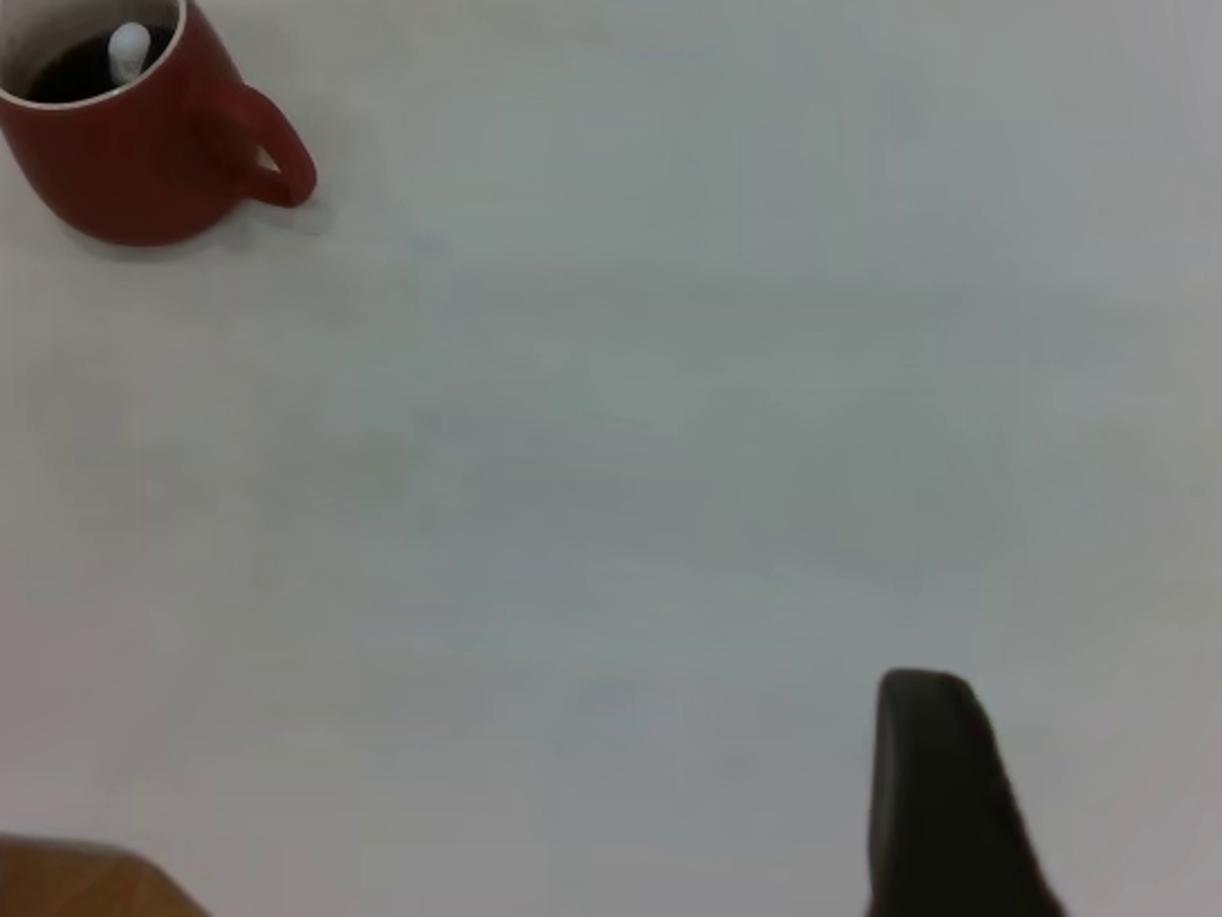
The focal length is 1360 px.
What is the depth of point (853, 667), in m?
0.49
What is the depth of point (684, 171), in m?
0.59
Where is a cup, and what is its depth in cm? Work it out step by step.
Pixel: (133, 124)
Edges: (36, 190), (222, 45)
Size in the image = √((222 − 36)² + (190 − 45)²) = 236 px
Physical size ≈ 9.6 cm
Depth = focal length × physical size / size in the image = 1360 × 9.6 / 236 = 55.3 cm
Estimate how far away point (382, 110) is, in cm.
61.1
